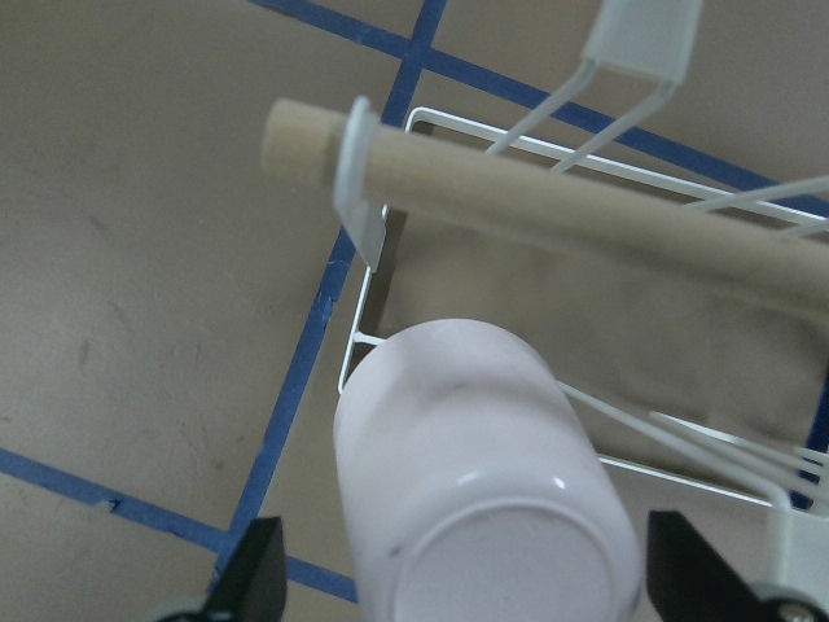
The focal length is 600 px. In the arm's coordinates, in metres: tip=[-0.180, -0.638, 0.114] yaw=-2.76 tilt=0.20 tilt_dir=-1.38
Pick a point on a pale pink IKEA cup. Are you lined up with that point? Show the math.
Pale pink IKEA cup: at (485, 512)
Where the gripper would land: (461, 527)
Offset right in the picture ~ 0.000 m
Offset up in the picture ~ 0.016 m
Picture right, in the arm's axes = (cos(yaw), sin(yaw)) = (cos(-2.76), sin(-2.76)) = (-0.928, -0.372)
Picture up, in the arm's axes = (-sin(yaw), cos(yaw)) = (0.372, -0.928)
Move = offset right * picture right + offset up * picture up = 0.000 * (-0.928, -0.372) + 0.016 * (0.372, -0.928) = (0.006, -0.015) m
Target = tip + move = (-0.180, -0.638) + (0.006, -0.015) = (-0.174, -0.653) m
Length of the move = sqrt(0.006**2 + (-0.015)**2) = 0.016 m
Lined up (within 0.02 m)? 0.016 < 0.02, so yes
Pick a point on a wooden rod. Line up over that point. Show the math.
Wooden rod: at (433, 178)
Where the gripper would land: (461, 527)
Offset right in the picture ~ -0.010 m
Offset up in the picture ~ 0.075 m
Picture right, in the arm's axes = (cos(yaw), sin(yaw)) = (cos(-2.76), sin(-2.76)) = (-0.928, -0.372)
Picture up, in the arm's axes = (-sin(yaw), cos(yaw)) = (0.372, -0.928)
Move = offset right * picture right + offset up * picture up = -0.010 * (-0.928, -0.372) + 0.075 * (0.372, -0.928) = (0.037, -0.066) m
Target = tip + move = (-0.180, -0.638) + (0.037, -0.066) = (-0.143, -0.704) m
Length of the move = sqrt(0.037**2 + (-0.066)**2) = 0.076 m
Lined up to begin with (within 0.02 m)? 0.076 >= 0.02, so no
